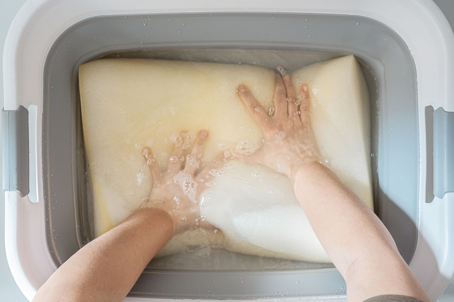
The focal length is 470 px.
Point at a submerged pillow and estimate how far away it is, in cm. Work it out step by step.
Location: (219, 110)
Edges: (83, 128), (369, 164)
Apparent size = sqrt((369 - 83)^2 + (164 - 128)^2) = 288 px
True size: about 48.0 cm
Depth = focal length * true size / apparent size = 470 * 48.0 / 288 = 78.3 cm
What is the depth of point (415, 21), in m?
0.674
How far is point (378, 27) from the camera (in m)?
0.696
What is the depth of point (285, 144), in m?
0.786
